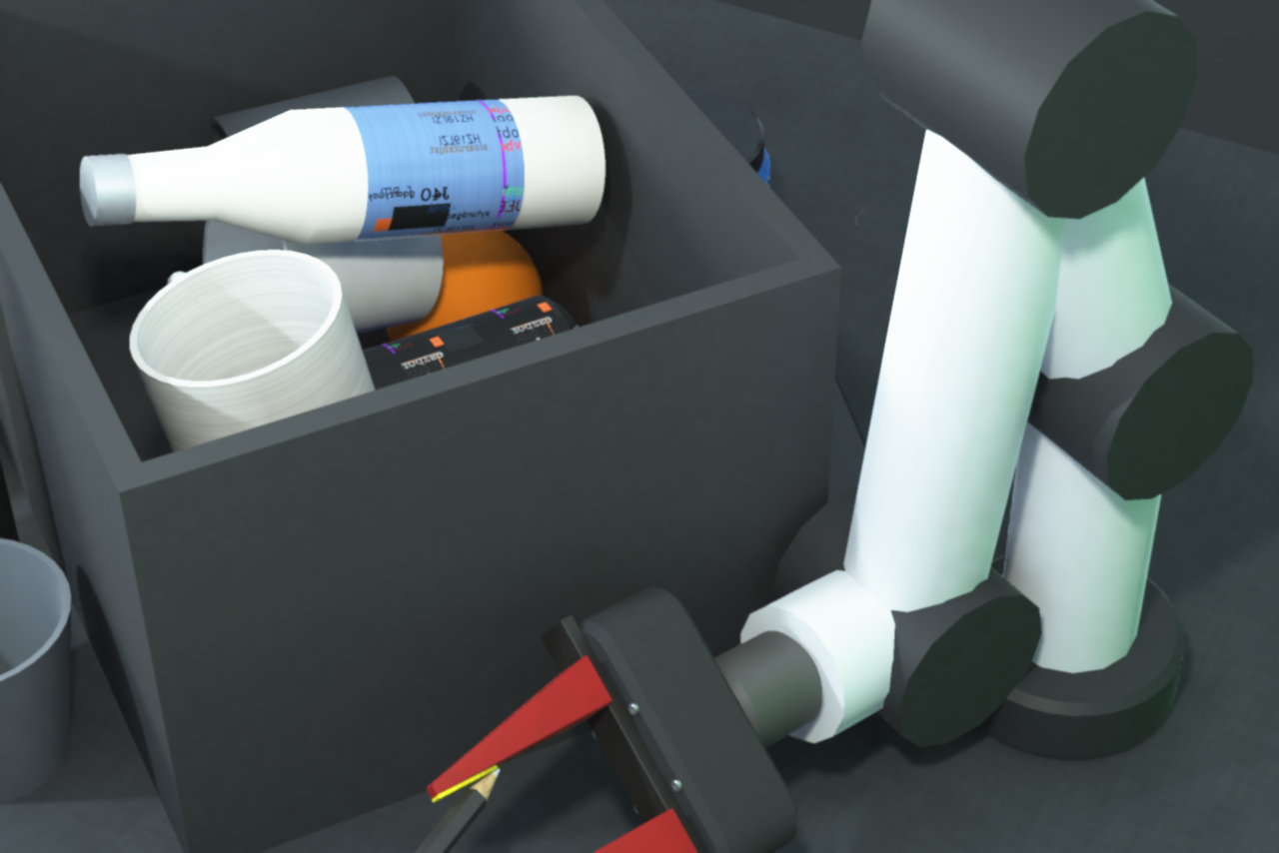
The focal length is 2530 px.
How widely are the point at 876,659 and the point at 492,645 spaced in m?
0.161

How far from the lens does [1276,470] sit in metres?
1.247

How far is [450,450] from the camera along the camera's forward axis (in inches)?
38.56

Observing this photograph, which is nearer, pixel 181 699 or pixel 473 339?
pixel 181 699

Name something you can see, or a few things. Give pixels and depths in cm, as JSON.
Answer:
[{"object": "bottle", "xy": [370, 173], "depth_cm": 110.9}]

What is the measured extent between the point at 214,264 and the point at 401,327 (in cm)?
21.4

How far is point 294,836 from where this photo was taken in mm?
1076

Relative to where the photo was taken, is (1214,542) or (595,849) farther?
(1214,542)

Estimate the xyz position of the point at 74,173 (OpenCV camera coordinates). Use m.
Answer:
(-0.289, -0.129, 1.292)

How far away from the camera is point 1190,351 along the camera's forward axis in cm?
97.2

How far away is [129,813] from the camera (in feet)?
3.573

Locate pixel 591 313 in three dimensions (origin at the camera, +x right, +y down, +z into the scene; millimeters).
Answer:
(-24, -57, 1277)

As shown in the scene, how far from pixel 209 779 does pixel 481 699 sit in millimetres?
120

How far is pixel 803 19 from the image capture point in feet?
10.443

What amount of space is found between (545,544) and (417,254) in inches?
8.60

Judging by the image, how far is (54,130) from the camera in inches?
50.04

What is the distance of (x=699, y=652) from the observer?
1.006m
